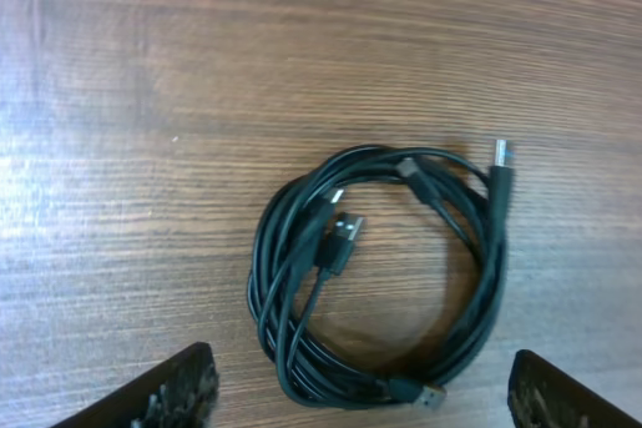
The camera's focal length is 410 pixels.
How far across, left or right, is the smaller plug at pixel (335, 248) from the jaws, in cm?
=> Left 1.4 cm.
